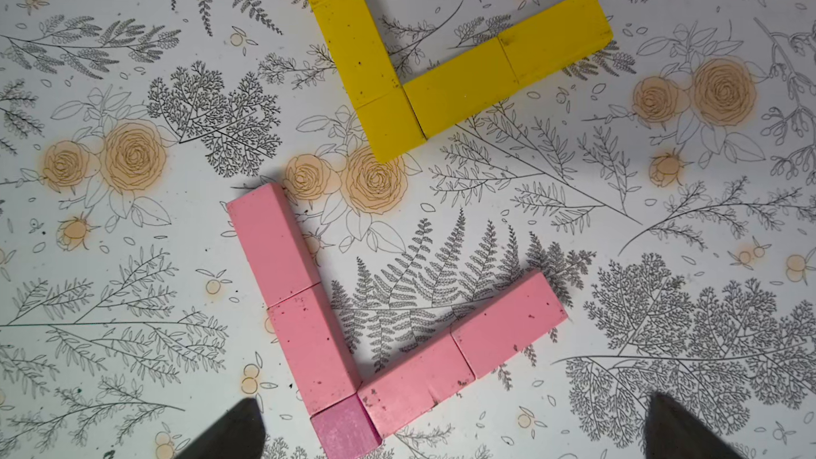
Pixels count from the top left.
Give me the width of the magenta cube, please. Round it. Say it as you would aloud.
Three centimetres

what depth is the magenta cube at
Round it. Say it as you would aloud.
Twenty-two centimetres

